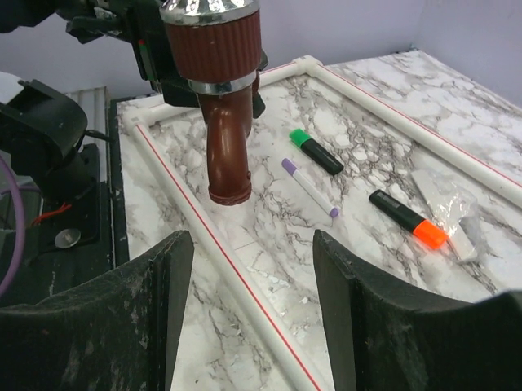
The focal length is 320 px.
Prompt: If the image centre were the origin and the x-axis pointed right, would the orange-capped marker located at (405, 220)'s x value be negative or positive?
Response: positive

Prompt: If this image loads line by line from the top down, which of the green-capped marker located at (316, 151) or the orange-capped marker located at (405, 220) appears on screen first?
Response: the green-capped marker

Prompt: If the image were mirrored left-to-right, which side would the green-capped marker located at (316, 151) be on relative to the orange-capped marker located at (405, 220), left or right?
Response: right

Prompt: In image coordinates where y increases downward, which object has the smaller y value: the orange-capped marker located at (405, 220) or the green-capped marker located at (316, 151)?
Response: the green-capped marker

